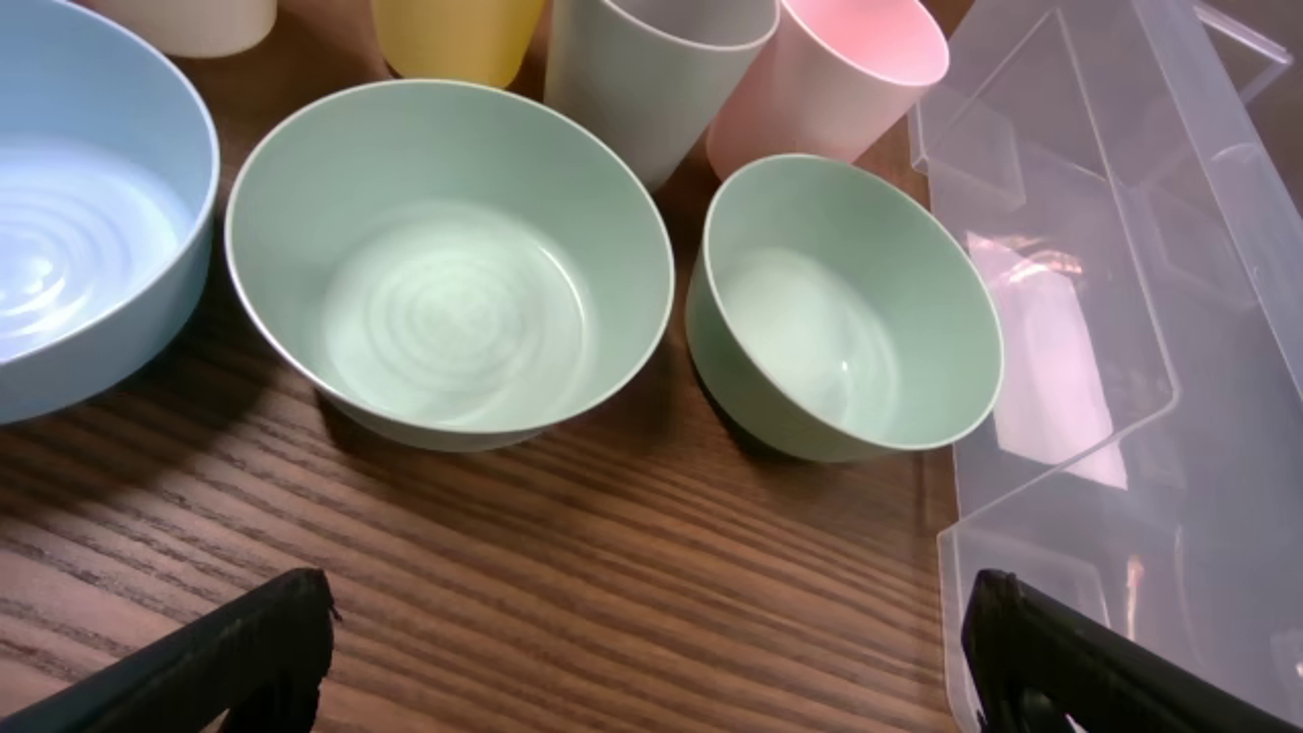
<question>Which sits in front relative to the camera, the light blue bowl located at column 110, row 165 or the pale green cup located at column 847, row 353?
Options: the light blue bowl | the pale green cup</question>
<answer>the light blue bowl</answer>
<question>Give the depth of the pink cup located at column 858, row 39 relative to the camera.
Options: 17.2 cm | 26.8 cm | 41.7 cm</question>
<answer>26.8 cm</answer>
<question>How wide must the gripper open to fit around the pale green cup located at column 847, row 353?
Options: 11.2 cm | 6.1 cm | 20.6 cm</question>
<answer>11.2 cm</answer>
